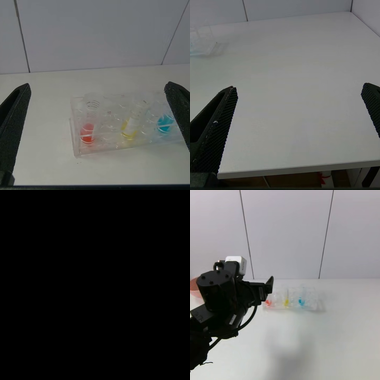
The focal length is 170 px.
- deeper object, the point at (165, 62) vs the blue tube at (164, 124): The point at (165, 62).
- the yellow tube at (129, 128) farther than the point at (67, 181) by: 0.06 metres.
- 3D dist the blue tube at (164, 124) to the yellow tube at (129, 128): 0.07 metres.
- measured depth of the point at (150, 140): 0.34 metres.
